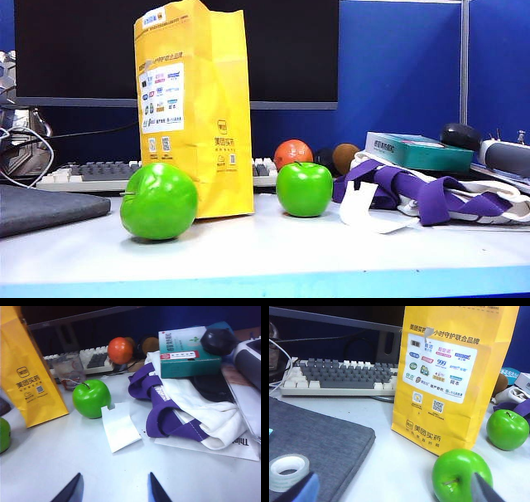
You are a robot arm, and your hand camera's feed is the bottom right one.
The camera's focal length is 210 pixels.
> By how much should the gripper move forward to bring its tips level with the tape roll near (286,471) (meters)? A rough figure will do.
Roughly 0.12 m.
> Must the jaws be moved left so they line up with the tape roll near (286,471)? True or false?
true
